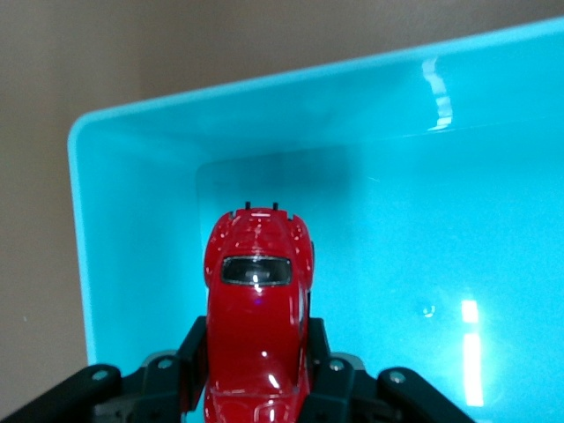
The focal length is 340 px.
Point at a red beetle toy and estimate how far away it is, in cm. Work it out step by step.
Location: (257, 327)
Edge pixels: (207, 314), (308, 314)
Apparent size = 308 - 207 = 101 px
Actual size ≈ 4.1 cm
Depth = focal length · actual size / apparent size = 340 · 4.1 / 101 = 13.8 cm
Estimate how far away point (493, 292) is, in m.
0.203
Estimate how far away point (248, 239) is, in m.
0.137
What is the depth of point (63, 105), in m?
0.270
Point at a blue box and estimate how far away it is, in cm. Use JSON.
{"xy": [423, 221], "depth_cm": 21.1}
